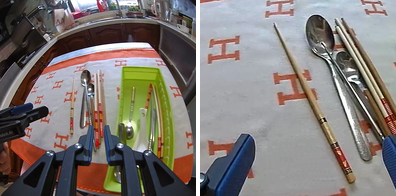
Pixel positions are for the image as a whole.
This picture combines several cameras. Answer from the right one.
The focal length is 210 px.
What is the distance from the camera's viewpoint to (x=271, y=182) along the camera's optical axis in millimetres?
196

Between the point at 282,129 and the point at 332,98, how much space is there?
0.070 metres

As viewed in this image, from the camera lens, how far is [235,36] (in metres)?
0.279

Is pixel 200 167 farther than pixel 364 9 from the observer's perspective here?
No

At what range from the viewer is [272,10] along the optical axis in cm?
31.0

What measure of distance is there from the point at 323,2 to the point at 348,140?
0.778ft

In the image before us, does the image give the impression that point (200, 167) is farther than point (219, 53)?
No

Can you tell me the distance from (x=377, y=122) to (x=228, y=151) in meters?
0.171

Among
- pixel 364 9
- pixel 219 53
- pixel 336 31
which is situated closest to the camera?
pixel 219 53

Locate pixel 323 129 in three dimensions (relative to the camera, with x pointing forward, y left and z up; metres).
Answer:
(0.225, -0.027, -0.035)

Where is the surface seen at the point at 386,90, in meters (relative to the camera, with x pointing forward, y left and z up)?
(0.248, -0.114, 0.009)

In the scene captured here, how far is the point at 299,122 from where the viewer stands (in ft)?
0.748

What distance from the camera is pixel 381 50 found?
0.287 metres

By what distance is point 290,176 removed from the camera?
7.87 inches

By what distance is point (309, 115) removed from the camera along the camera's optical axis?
232 millimetres

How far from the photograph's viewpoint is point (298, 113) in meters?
0.233

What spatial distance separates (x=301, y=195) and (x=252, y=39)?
21.0 centimetres
